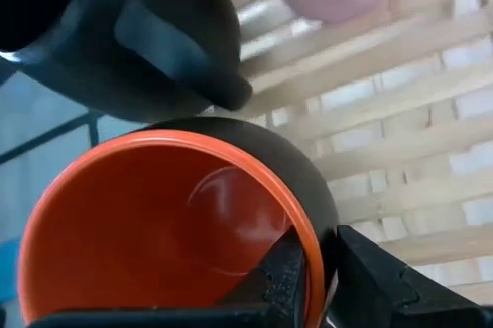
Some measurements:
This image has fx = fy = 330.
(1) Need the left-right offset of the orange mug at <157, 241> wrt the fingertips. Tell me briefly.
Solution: 6.6 cm to the left, approximately.
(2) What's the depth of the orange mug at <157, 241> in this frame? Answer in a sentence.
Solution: Its depth is about 13.7 cm.
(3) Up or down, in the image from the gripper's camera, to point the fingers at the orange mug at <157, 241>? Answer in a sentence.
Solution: Head down to aim at the orange mug at <157, 241>.
